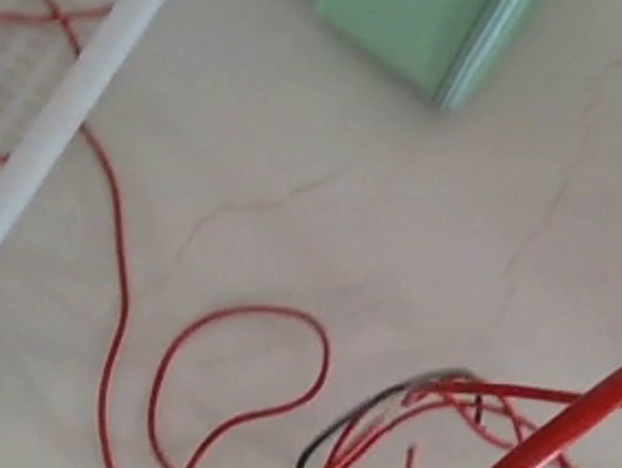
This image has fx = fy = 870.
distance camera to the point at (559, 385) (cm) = 42.5
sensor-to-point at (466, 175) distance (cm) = 45.7
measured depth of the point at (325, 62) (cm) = 46.7
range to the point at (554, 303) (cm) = 44.0
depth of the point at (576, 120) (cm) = 47.8
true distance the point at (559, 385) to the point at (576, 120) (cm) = 15.0
